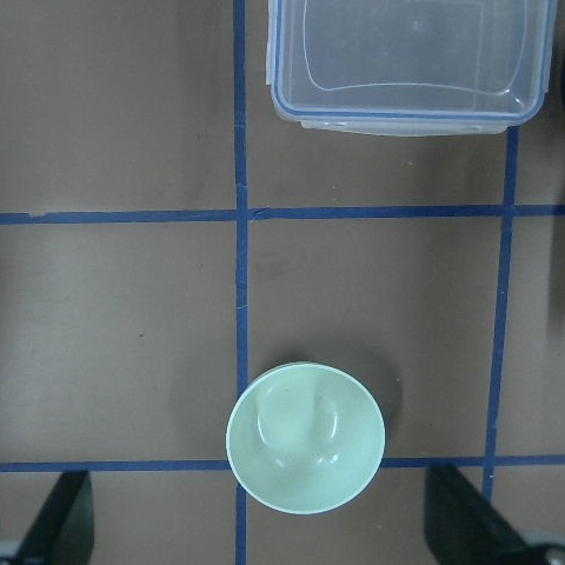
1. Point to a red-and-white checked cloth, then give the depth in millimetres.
I can't find the red-and-white checked cloth in this picture.
